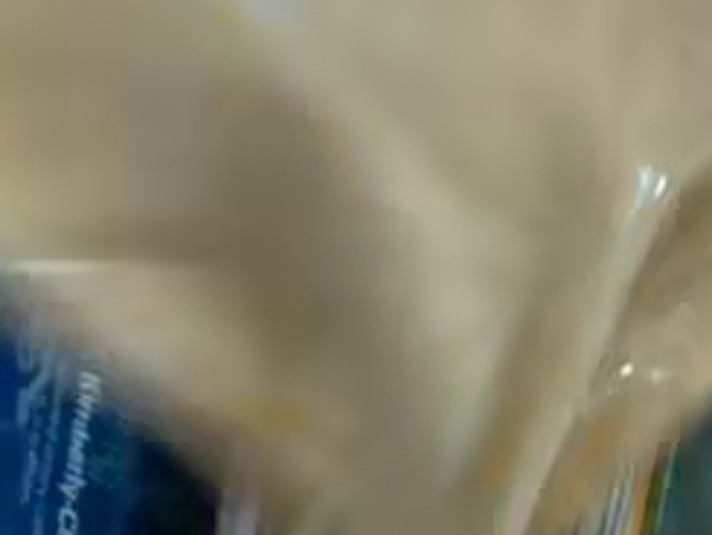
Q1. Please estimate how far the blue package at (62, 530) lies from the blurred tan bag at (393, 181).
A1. 3.7 in

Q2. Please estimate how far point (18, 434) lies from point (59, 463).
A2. 0.4 in

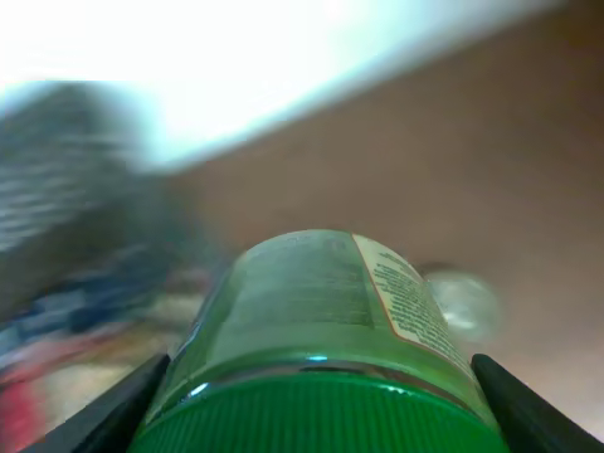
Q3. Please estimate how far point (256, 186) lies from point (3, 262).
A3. 11.7 in

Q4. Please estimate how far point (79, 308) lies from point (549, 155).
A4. 22.9 in

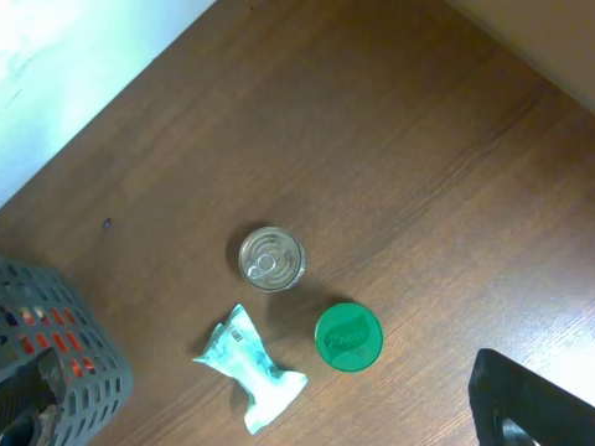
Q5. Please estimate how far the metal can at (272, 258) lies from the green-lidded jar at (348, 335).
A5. 5.1 in

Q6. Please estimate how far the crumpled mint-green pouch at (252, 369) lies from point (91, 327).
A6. 8.3 in

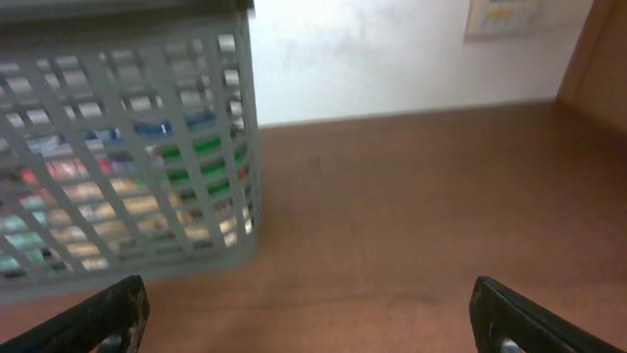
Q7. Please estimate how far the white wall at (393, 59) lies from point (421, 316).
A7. 18.0 in

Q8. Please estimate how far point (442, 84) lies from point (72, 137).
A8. 24.0 in

